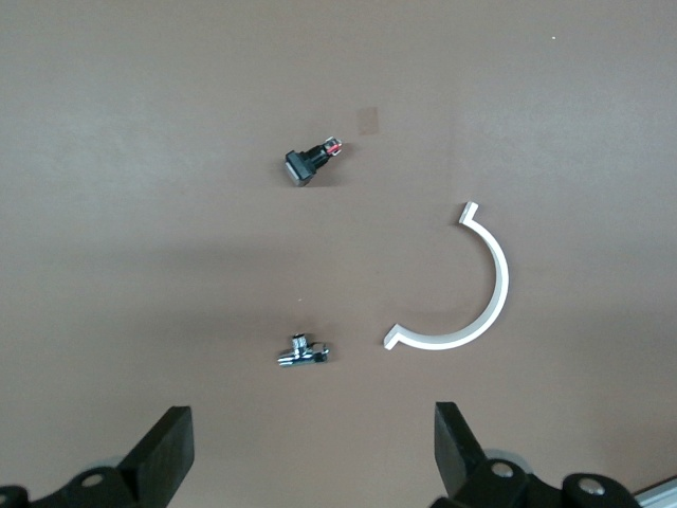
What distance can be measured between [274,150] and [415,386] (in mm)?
332

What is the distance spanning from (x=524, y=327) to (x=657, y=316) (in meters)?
0.151

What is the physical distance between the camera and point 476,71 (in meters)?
0.443

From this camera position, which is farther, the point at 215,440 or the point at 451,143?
the point at 215,440

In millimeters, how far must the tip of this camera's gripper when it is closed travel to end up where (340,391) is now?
367

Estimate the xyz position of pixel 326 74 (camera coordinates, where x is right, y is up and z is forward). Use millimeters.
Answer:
(-17, 205, 454)

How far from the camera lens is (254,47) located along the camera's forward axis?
0.454 m

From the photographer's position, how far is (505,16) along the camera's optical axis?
432 millimetres

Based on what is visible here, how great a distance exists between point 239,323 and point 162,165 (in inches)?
8.30

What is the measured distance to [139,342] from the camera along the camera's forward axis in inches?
20.60

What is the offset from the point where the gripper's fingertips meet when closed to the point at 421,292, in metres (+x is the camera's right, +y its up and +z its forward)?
(0.105, 0.022, 0.323)

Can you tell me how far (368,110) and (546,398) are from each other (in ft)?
1.327

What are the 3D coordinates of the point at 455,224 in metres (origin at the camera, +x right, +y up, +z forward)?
(0.131, 0.039, 0.472)

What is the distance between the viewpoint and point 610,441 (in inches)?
19.75

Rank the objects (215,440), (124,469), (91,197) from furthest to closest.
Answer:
(215,440) → (91,197) → (124,469)

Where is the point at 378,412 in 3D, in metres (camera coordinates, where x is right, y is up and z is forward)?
(0.046, -0.194, 0.517)

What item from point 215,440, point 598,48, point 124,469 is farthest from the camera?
point 215,440

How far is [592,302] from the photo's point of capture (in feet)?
1.558

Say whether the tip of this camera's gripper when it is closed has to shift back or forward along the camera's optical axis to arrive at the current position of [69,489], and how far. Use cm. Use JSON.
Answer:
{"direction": "back", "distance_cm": 6.4}

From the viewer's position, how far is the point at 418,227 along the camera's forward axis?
1.559ft

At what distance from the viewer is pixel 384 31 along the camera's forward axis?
17.42 inches

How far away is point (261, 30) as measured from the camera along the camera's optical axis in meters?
0.451

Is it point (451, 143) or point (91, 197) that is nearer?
point (451, 143)

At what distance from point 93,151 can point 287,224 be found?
249 mm

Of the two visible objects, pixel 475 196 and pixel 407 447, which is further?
pixel 407 447

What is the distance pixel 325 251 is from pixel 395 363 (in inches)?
6.41

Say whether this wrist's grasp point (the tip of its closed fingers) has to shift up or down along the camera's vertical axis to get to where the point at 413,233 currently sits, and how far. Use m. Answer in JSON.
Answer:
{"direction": "up", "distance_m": 0.092}
